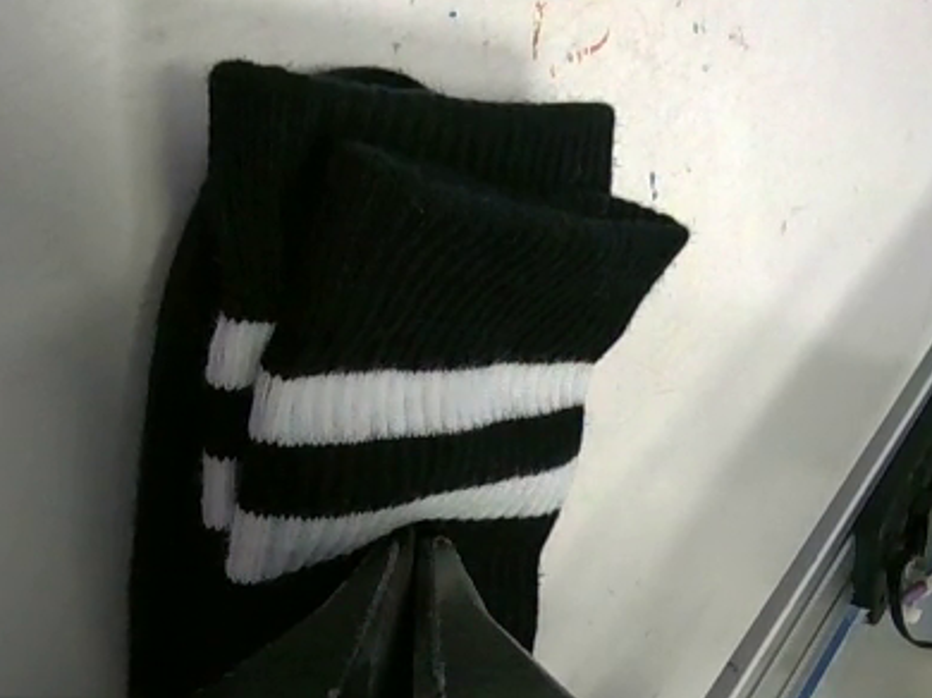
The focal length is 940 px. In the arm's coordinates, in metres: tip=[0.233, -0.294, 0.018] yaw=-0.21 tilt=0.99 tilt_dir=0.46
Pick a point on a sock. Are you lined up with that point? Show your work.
Sock: at (457, 307)
Going straight down, the gripper lands at: (365, 536)
Offset right in the image ≈ -0.003 m
Offset up in the image ≈ 0.041 m
Image right, in the arm's axes = (cos(yaw), sin(yaw)) = (cos(-0.21), sin(-0.21)) = (0.978, -0.208)
Image up, in the arm's axes = (-sin(yaw), cos(yaw)) = (0.208, 0.978)
Move = offset right × image right + offset up × image up = -0.003 × (0.978, -0.208) + 0.041 × (0.208, 0.978) = (0.006, 0.041) m
Goal = tip + move = (0.233, -0.294) + (0.006, 0.041) = (0.239, -0.253) m
Length of the move = √(0.006² + 0.041²) = 0.041 m
Lined up (within 0.02 m)? 0.041 ≥ 0.02, so no
